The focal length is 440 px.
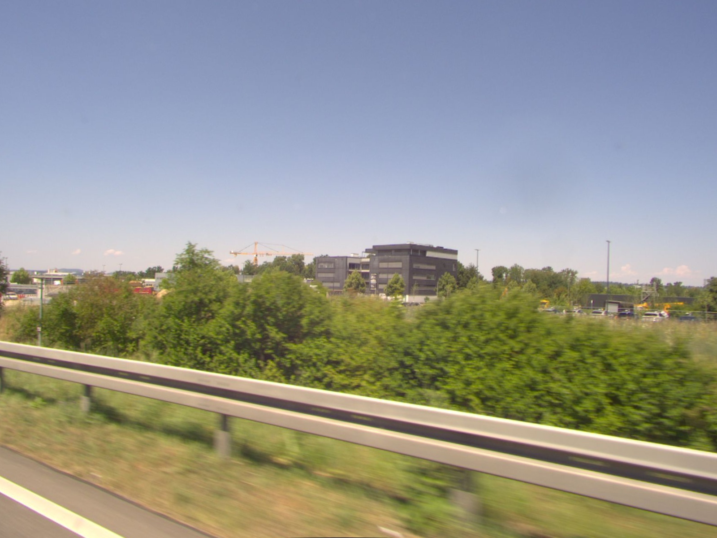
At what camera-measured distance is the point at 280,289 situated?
1598cm

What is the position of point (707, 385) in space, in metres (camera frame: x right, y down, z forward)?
(8.14, 2.63, 10.64)

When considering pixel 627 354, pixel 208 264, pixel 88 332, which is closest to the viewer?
pixel 627 354

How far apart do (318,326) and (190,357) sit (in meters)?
6.49

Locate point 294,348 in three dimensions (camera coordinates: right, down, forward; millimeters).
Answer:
(-2387, 2794, 16063)

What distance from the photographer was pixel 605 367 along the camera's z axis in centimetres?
1169

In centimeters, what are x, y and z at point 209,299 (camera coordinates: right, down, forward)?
(-646, 127, 1864)

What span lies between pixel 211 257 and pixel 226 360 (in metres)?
4.91

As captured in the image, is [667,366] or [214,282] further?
[214,282]

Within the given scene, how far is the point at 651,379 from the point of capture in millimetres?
10825

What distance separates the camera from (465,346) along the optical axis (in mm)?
13242

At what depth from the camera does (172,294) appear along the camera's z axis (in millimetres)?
19353

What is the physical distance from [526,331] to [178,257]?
1571 centimetres

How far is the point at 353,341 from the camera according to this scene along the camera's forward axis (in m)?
15.4

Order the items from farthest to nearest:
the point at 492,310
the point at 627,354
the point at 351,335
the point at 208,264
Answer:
the point at 208,264 > the point at 351,335 > the point at 492,310 > the point at 627,354

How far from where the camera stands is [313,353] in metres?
15.9

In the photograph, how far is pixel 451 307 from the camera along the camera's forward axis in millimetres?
14158

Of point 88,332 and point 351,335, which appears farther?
point 88,332

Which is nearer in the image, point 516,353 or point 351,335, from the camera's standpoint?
point 516,353

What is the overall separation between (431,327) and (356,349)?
9.63 feet

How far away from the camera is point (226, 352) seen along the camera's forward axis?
57.4 ft

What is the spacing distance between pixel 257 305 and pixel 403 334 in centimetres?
568

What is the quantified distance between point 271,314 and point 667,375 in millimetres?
12421
